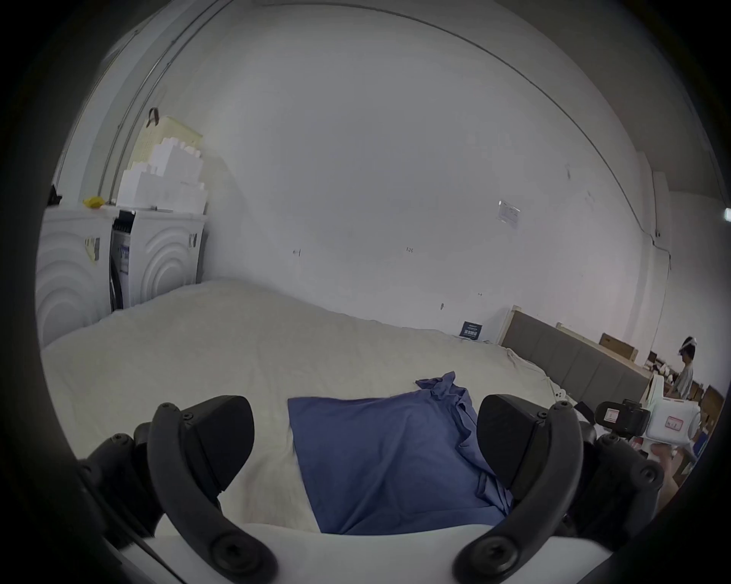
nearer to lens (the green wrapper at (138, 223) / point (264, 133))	not in frame
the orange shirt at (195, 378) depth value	no orange shirt in this image
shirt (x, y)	(380, 458)
